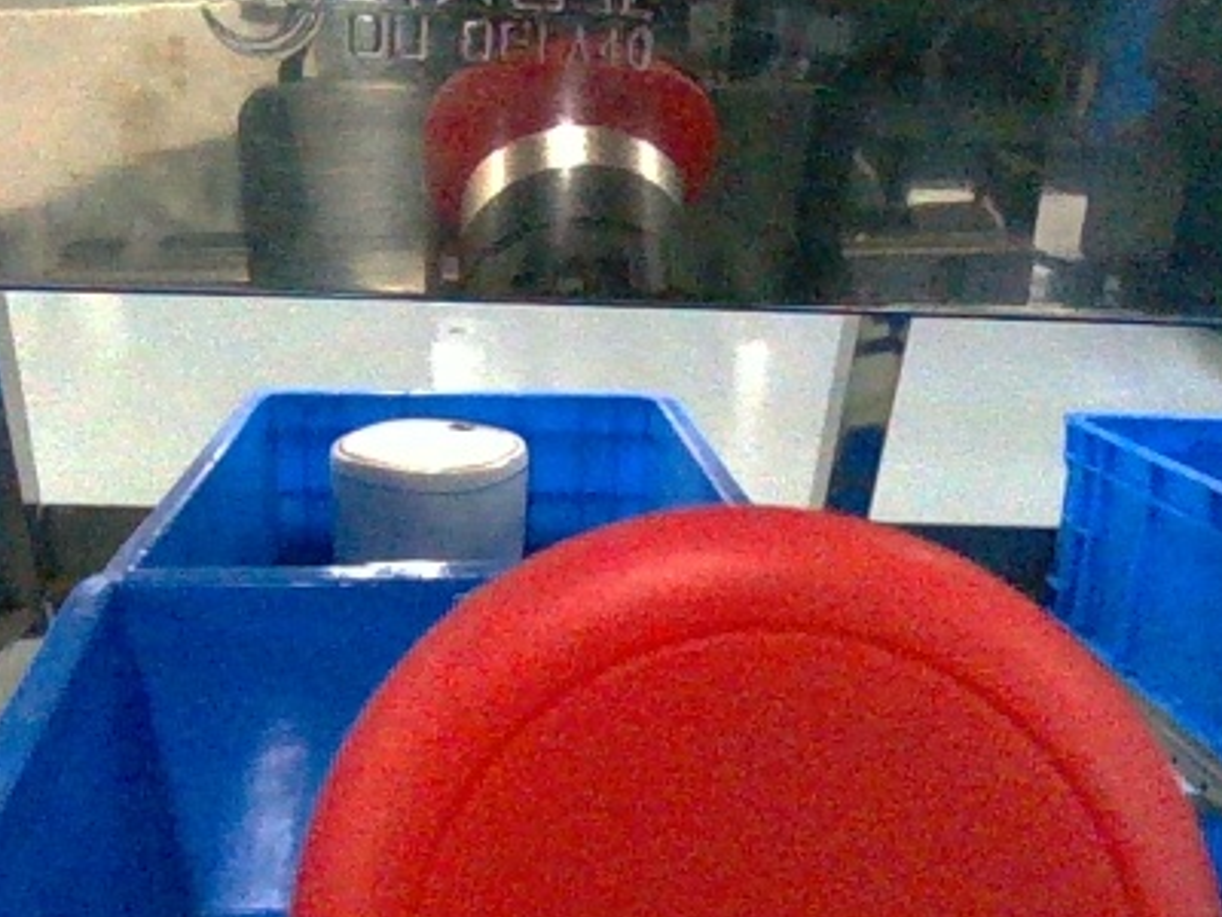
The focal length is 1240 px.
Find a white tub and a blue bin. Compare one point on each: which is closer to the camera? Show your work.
White tub: at (429, 496), depth ~ 83.4 cm
Blue bin: at (166, 796), depth ~ 55.6 cm
Depths: 55.6 < 83.4
Answer: blue bin
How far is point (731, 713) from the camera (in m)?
0.06
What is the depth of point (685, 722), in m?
0.06
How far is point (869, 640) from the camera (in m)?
0.06
